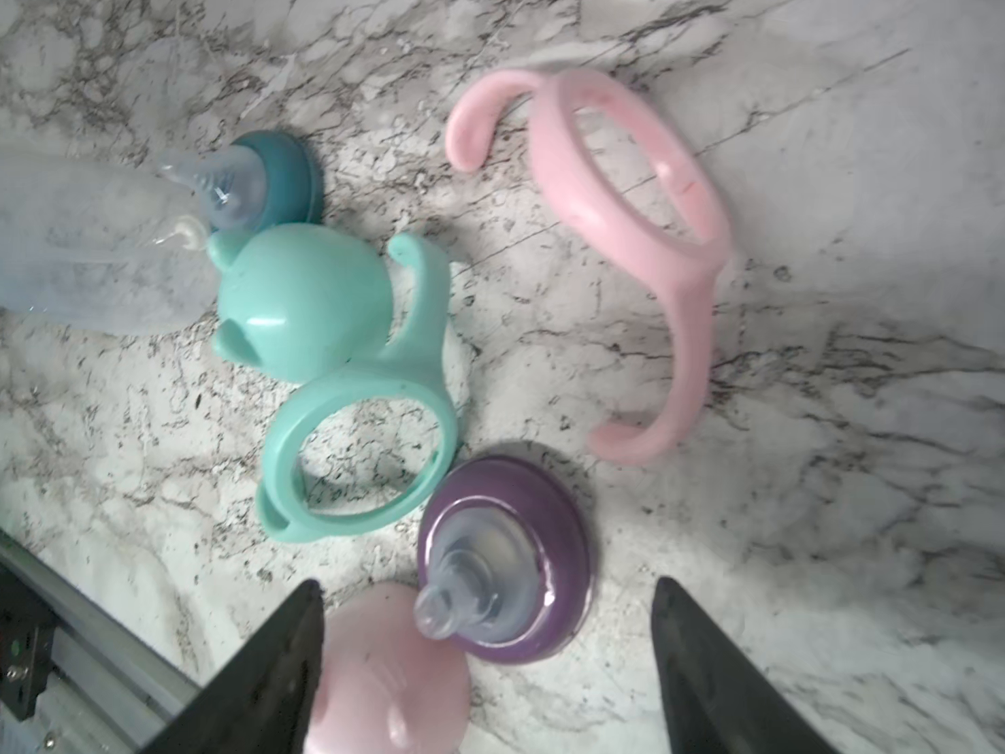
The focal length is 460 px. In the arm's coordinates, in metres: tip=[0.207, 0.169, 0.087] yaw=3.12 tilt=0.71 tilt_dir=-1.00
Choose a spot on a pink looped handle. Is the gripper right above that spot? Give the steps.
Pink looped handle: pixel (675, 267)
Where the gripper would land: (574, 534)
Error right in the image ~ 0.035 m
Error up in the image ~ 0.072 m
Image right, in the arm's axes = (cos(yaw), sin(yaw)) = (cos(3.12), sin(3.12)) = (-1.000, 0.022)
Image up, in the arm's axes = (-sin(yaw), cos(yaw)) = (-0.022, -1.000)
Move = error right * image right + error up * image up = 0.035 * (-1.000, 0.022) + 0.072 * (-0.022, -1.000) = (-0.037, -0.071) m
New position = tip + move = (0.207, 0.169) + (-0.037, -0.071) = (0.170, 0.098) m
Distance to move = sqrt((-0.037)**2 + (-0.071)**2) = 0.080 m
Lined up (within 0.02 m)? 0.080 >= 0.02, so no
